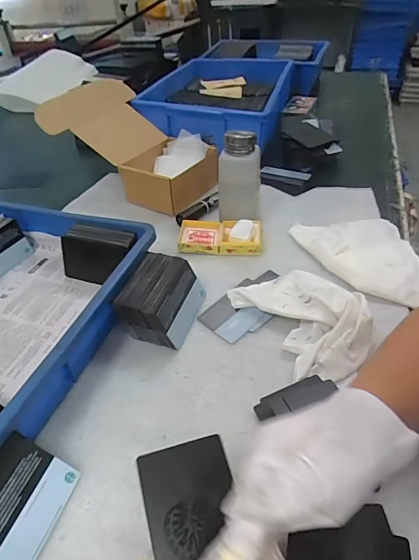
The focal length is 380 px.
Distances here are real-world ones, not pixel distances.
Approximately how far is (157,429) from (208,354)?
0.088 metres

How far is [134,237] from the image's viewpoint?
44.9 centimetres

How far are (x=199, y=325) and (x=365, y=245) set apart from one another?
0.243 meters

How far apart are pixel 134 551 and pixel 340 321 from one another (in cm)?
25.7

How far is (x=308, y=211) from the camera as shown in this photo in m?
0.566

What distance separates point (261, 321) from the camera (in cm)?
41.2

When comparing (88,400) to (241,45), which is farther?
(241,45)

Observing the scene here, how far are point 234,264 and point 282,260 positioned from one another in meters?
0.060

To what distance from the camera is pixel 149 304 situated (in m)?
0.372

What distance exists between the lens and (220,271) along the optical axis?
480 millimetres

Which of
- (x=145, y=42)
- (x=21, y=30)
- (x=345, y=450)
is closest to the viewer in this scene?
(x=345, y=450)

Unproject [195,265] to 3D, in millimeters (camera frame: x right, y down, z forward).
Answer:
(-18, -19, 485)

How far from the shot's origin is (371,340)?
380 mm

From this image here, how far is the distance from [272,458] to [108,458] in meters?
0.171

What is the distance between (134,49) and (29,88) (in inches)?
12.87

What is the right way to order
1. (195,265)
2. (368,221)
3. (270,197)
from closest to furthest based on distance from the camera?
1. (195,265)
2. (368,221)
3. (270,197)

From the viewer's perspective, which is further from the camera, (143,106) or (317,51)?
(317,51)

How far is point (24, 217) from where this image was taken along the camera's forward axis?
0.493 m

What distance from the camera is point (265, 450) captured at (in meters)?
0.206

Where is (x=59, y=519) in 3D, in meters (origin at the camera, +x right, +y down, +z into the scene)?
(-0.110, 0.175, 0.282)

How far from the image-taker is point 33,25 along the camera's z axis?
1771mm

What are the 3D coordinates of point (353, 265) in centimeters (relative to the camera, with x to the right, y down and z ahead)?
(17.3, -1.7, 46.4)
